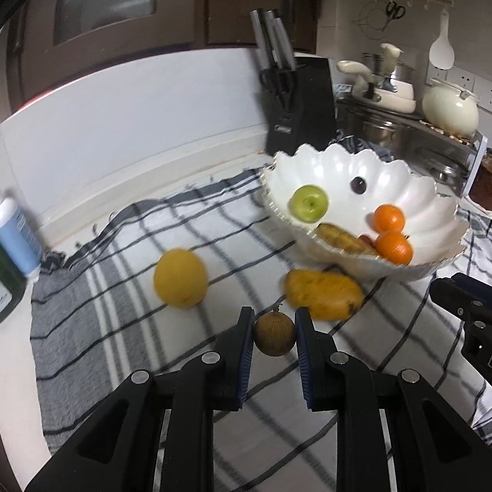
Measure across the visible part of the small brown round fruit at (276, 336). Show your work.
Actual size ≈ 2.2 cm
Endpoints: (262, 314), (287, 353)
Size in pixels = √((287 - 262)² + (353 - 314)²) = 46 px
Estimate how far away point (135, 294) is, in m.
0.231
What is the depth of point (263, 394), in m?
0.168
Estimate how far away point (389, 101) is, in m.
0.430
